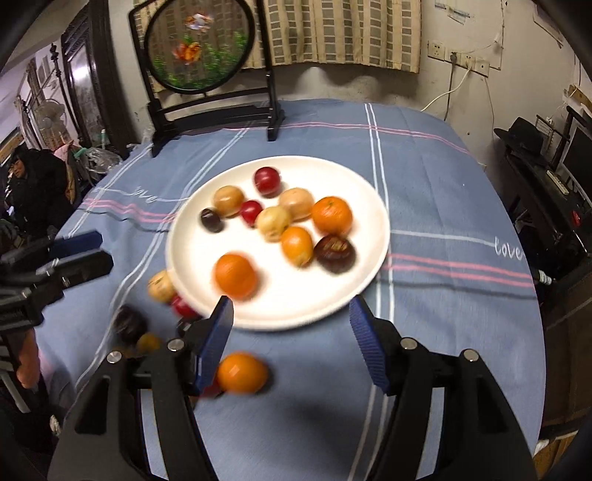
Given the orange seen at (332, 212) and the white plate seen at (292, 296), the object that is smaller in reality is the orange.
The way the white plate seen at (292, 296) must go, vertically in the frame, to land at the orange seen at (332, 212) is up.
